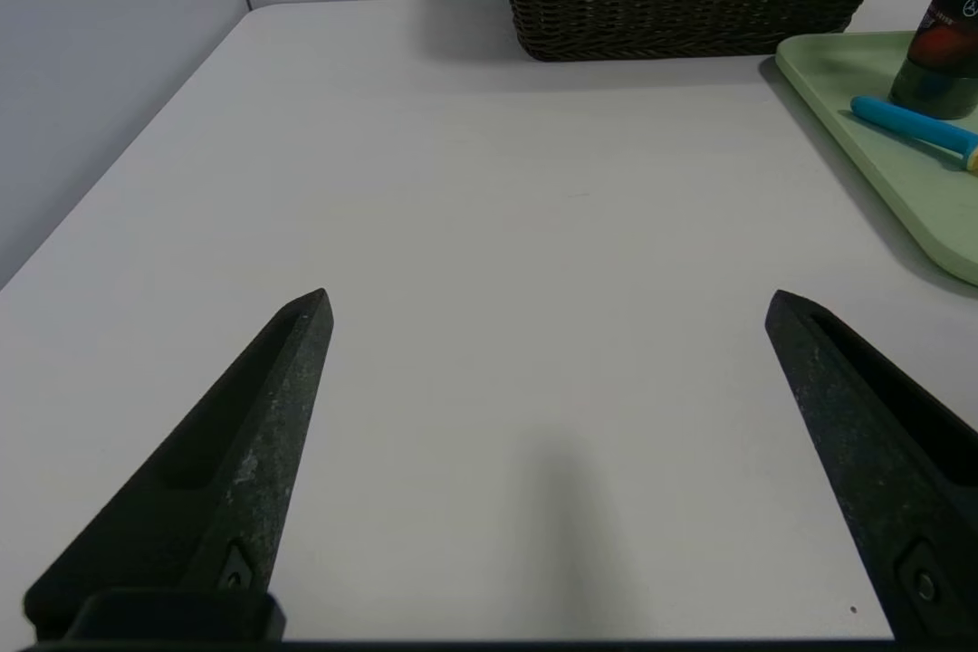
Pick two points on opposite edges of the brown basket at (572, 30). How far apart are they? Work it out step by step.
Actual size ≈ 23.0 cm
Opposite edges: (516, 30), (841, 30)
Size in the image = 841 - 516 = 325 px
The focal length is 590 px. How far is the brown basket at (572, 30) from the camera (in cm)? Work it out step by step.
Depth = focal length × actual size / size in the image = 590 × 23.0 / 325 = 41.8 cm
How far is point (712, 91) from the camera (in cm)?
38.7
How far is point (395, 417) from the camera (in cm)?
21.7
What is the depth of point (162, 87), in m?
0.425
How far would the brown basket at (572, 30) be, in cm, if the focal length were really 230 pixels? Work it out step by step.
Depth = focal length × actual size / size in the image = 230 × 23.0 / 325 = 16.3 cm
